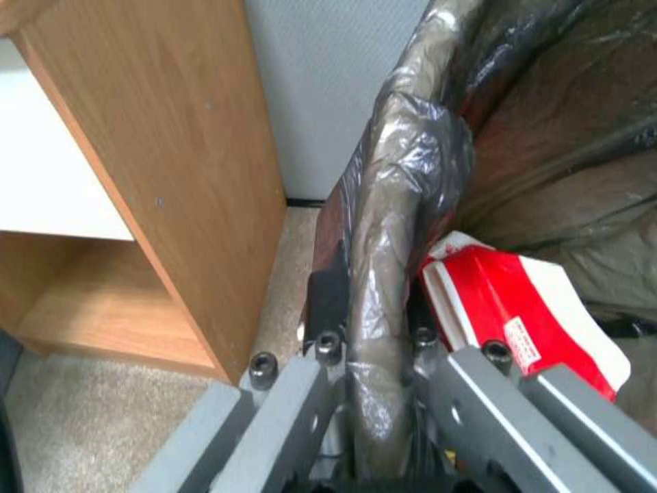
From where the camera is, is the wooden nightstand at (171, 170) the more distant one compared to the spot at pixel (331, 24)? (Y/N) N
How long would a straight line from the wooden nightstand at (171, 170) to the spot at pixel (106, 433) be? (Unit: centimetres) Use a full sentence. distance from the wooden nightstand at (171, 170) to the spot at pixel (106, 433) is roughly 31.1 cm
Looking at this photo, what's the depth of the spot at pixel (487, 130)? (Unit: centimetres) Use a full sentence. The scene depth at the spot at pixel (487, 130) is 19.0 cm.
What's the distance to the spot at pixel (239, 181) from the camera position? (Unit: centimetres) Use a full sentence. From where the picture was taken, the spot at pixel (239, 181) is about 47.5 cm away.
